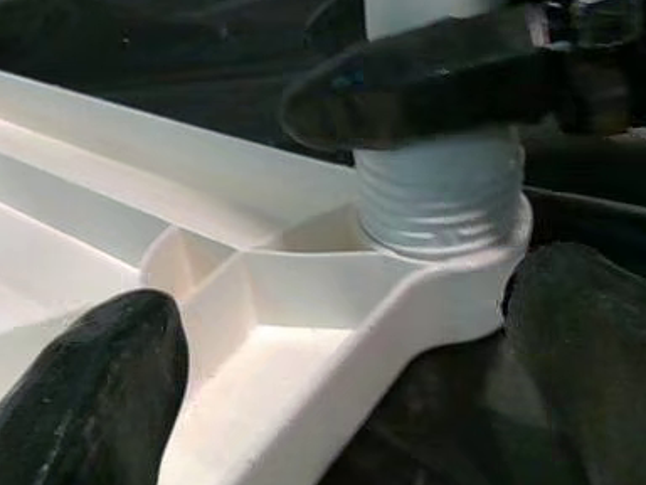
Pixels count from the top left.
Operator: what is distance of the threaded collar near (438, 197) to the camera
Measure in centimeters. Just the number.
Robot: 17.5
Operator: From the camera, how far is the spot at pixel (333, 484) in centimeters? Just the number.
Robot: 17.8
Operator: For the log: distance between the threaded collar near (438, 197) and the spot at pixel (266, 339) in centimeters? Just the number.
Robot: 7.2
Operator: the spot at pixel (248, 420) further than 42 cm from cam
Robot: no
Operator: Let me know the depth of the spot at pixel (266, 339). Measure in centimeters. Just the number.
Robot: 21.2
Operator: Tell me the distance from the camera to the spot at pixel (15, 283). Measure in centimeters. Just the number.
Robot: 24.9
